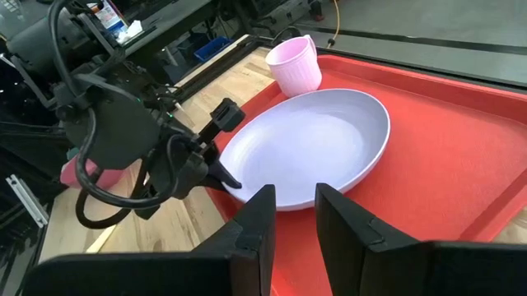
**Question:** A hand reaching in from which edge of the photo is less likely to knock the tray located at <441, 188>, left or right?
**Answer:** Left.

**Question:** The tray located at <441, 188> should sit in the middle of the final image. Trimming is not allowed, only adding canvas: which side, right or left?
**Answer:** Right.

